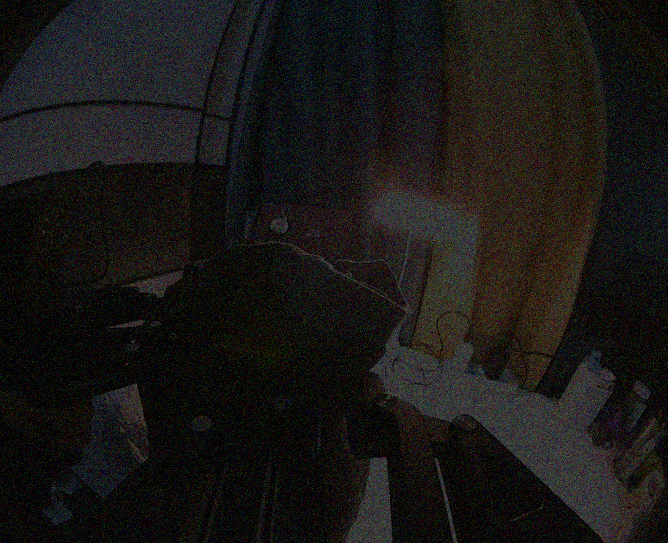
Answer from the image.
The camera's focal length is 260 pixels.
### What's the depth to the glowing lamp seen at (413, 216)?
Roughly 44.1 cm.

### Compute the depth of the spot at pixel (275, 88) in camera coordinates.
Roughly 53.2 cm.

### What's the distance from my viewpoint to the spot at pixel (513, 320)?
Roughly 46.6 cm.

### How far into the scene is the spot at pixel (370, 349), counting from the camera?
Roughly 9.6 cm.

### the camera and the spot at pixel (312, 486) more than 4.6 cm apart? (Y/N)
Y.

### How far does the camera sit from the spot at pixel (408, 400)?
Roughly 43.7 cm.

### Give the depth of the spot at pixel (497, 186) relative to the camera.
Roughly 36.8 cm.

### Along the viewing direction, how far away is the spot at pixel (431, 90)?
Roughly 36.1 cm.

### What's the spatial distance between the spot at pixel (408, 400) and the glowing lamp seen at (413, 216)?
Roughly 34.2 cm.

